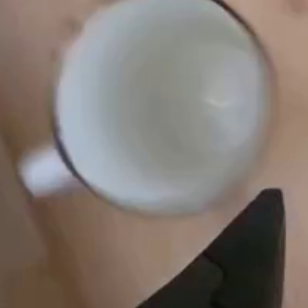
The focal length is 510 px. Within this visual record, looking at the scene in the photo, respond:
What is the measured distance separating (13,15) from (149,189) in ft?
0.683

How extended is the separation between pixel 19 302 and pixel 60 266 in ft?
0.134

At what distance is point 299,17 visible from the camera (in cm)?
30.5

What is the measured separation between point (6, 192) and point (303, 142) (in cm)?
20.8

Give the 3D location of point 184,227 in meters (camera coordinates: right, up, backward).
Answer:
(0.022, -0.048, -0.345)

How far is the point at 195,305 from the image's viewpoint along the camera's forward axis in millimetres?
62

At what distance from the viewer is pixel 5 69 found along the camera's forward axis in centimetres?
37.7

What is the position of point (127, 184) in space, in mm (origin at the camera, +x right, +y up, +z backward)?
(-9, -12, -219)

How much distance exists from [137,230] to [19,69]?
13.6cm

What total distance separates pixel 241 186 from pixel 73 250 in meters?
0.125

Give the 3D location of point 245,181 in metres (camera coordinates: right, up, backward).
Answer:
(0.060, -0.018, -0.327)

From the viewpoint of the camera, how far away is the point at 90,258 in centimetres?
36.9

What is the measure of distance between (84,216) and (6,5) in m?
0.153

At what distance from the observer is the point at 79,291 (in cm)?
37.4

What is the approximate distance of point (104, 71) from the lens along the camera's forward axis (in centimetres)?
21.8

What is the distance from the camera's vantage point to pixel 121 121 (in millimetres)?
221

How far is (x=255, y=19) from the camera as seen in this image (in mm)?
315

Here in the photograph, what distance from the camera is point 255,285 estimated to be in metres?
0.066
